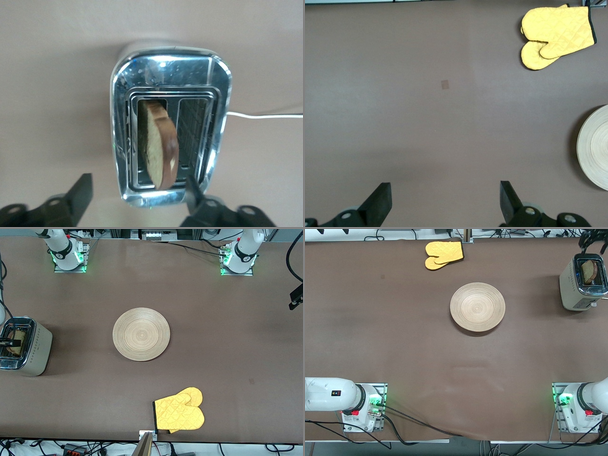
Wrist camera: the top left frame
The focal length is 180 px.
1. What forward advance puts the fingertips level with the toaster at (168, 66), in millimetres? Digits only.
56
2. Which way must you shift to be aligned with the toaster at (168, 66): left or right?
right
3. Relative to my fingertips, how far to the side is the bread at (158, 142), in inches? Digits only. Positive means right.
0.7
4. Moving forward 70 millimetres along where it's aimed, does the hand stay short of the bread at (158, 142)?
Nope.
